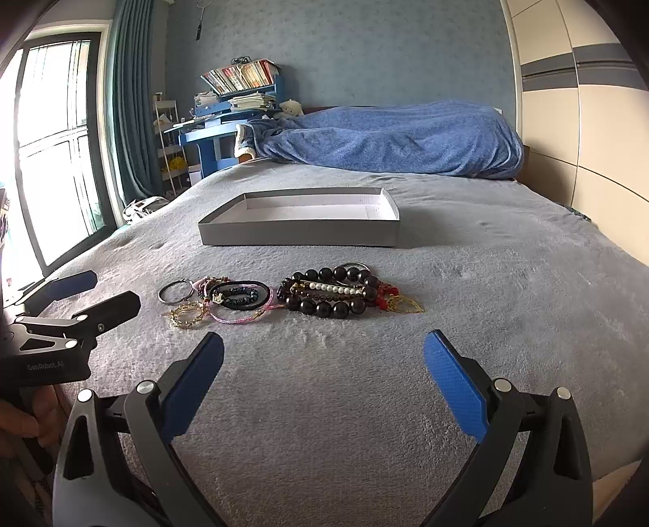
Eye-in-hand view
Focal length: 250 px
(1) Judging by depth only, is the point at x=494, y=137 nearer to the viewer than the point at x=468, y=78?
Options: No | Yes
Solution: Yes
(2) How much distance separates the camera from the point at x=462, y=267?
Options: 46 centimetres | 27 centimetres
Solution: 27 centimetres
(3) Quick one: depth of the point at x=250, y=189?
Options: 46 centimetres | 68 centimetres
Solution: 68 centimetres
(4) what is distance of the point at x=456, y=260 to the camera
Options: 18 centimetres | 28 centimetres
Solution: 28 centimetres
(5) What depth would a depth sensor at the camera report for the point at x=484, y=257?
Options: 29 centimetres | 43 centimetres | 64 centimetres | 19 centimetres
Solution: 29 centimetres
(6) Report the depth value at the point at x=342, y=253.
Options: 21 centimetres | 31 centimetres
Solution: 31 centimetres
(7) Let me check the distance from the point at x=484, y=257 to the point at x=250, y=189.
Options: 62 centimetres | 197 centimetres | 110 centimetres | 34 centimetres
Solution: 62 centimetres
